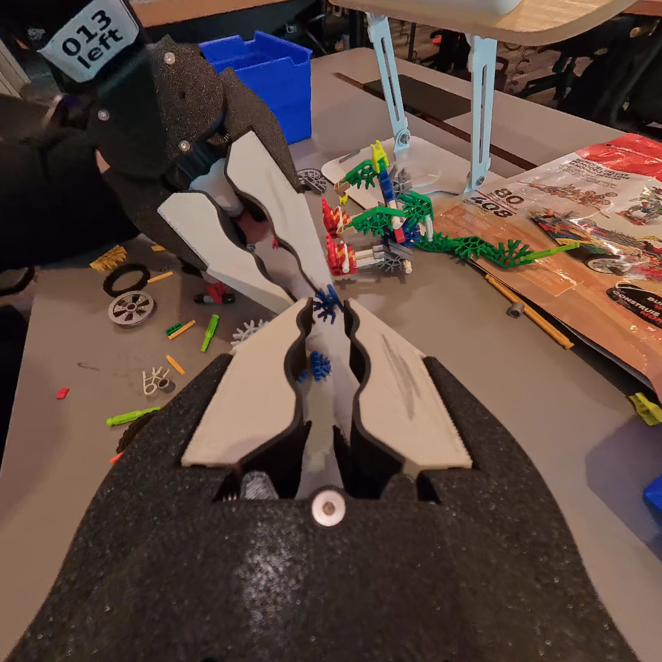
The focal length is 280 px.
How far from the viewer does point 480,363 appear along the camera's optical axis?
0.687 ft

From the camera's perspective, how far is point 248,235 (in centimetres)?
20.5

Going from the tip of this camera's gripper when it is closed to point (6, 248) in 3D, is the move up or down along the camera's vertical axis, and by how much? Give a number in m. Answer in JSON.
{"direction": "up", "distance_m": 0.068}

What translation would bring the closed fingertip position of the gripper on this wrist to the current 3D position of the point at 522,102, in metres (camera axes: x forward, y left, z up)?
(0.319, -0.324, 0.374)

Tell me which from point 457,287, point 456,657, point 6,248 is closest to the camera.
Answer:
point 456,657

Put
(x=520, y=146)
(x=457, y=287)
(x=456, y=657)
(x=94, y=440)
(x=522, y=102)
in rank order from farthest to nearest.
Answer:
(x=522, y=102) > (x=520, y=146) > (x=457, y=287) > (x=94, y=440) > (x=456, y=657)

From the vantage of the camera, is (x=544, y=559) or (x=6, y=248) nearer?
(x=544, y=559)

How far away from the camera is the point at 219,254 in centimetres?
14.9

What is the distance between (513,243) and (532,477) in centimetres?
23.1

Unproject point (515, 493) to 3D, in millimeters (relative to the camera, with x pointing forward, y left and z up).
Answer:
(58, -38, -34)

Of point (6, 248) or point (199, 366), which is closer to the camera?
point (199, 366)

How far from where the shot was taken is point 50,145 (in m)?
0.25

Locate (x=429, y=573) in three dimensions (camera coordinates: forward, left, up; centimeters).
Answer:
(4.4, -1.5, -3.8)

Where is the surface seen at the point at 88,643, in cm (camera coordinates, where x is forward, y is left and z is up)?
(3.7, 3.2, -4.2)

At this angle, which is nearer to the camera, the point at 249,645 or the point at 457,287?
the point at 249,645

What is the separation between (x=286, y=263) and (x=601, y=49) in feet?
8.82

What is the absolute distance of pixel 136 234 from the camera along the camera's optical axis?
312mm

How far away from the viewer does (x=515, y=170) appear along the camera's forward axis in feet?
1.16

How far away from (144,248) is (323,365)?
27.1 cm

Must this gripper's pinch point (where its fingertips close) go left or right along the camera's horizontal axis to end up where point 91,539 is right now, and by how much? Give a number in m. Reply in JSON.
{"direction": "left", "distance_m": 0.044}

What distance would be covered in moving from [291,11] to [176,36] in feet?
0.93

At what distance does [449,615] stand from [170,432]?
6.6cm

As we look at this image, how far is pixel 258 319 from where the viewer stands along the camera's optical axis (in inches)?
9.95

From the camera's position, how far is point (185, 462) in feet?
0.21

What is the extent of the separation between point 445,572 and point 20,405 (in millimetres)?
321

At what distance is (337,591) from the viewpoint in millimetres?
42

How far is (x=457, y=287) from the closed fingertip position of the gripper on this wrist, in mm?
155
